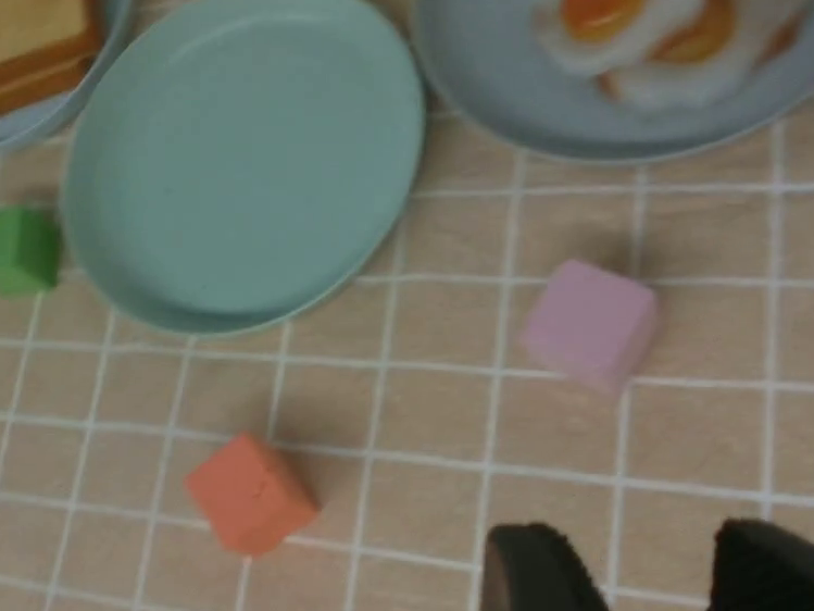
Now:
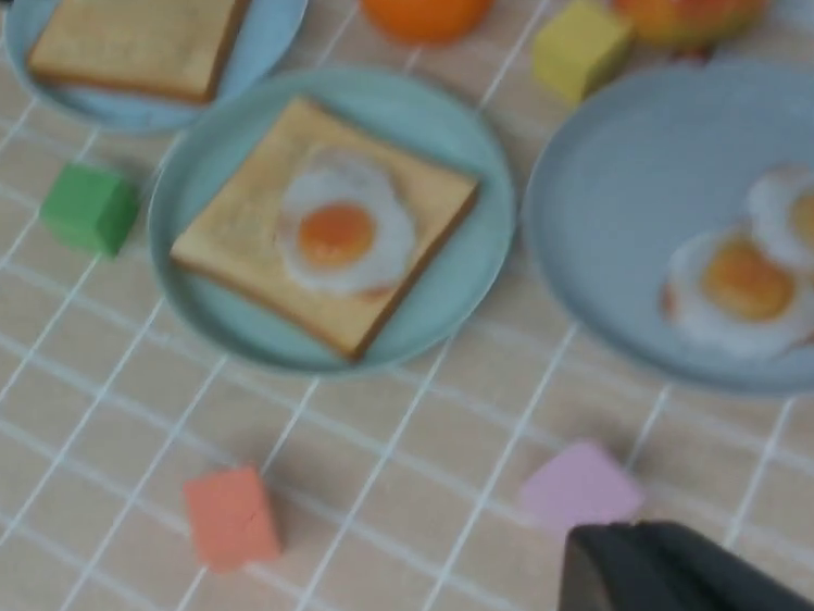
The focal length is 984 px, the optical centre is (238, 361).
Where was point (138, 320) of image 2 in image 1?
[98, 339]
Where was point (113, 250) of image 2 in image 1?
[51, 282]
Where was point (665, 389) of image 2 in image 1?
[641, 174]
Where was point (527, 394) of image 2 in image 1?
[502, 243]
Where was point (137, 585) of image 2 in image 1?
[187, 601]
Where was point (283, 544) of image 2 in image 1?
[314, 502]
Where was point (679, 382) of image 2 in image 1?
[653, 160]
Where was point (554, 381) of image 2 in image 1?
[525, 217]
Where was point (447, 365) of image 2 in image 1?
[410, 251]
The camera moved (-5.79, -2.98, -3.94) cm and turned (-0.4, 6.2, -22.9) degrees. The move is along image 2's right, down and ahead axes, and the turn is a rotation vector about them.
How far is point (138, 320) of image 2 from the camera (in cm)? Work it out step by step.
In image 1: (98, 339)
Lens distortion: small
Corrected for the turn = (98, 339) rotated by (0.4, -6.2, 22.9) degrees = (12, 257)
Disparity in x = 12 − 138 = -126 px
Pixels from centre = 12 − 238 = -226 px
Depth = (focal length × move right − pixels from centre × move ahead) / disparity = (984 × (-5.79) − (-226) × (-3.94)) / (-126) = (-5697.36 − 890.44) / (-126) = -6587.8 / (-126) = 52.3 cm
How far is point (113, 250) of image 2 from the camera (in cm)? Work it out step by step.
In image 1: (51, 282)
Lens distortion: small
Corrected for the turn = (51, 282) rotated by (0.4, -6.2, 22.9) degrees = (-11, 184)
Disparity in x = -11 − 113 = -124 px
Pixels from centre = -11 − 238 = -249 px
Depth = (focal length × move right − pixels from centre × move ahead) / disparity = (984 × (-5.79) − (-249) × (-3.94)) / (-124) = (-5697.36 − 981.06) / (-124) = -6678.42 / (-124) = 53.9 cm
